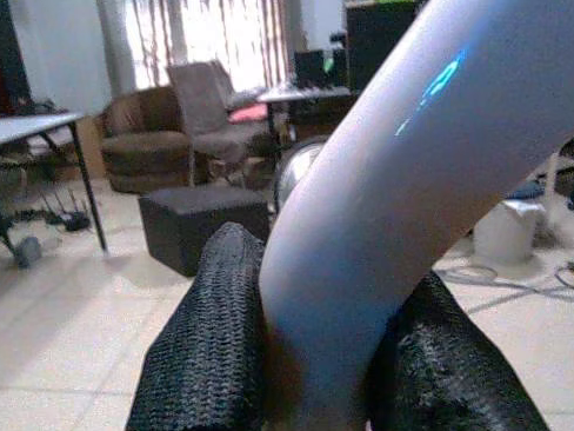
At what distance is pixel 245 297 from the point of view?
74 mm

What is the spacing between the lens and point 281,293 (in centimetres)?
7.2

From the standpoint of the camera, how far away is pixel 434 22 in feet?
0.216

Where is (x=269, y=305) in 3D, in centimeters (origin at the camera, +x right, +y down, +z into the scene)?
(-0.3, 1.4, 7.4)

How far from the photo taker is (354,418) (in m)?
0.075

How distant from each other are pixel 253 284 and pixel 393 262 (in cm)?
2.4

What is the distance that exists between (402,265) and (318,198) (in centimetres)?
1.5

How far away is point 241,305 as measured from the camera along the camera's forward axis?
72 mm

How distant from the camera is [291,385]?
74 millimetres

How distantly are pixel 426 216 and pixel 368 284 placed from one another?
0.012 m

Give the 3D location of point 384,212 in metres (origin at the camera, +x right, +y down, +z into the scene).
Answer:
(0.013, 0.000, 0.063)

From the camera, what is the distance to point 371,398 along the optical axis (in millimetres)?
72

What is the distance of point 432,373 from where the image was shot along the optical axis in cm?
6.0

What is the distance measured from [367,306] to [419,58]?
34mm

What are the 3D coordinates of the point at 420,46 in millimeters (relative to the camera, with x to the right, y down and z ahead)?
(18, -23, 66)

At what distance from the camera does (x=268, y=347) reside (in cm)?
7.4
